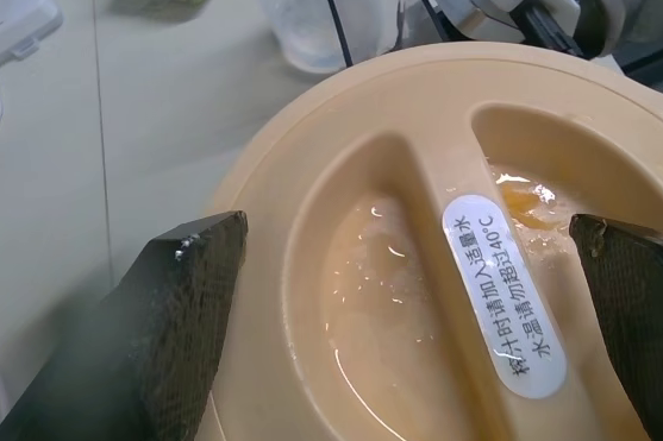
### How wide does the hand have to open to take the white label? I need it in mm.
13

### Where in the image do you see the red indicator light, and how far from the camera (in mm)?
Can't see any red indicator light

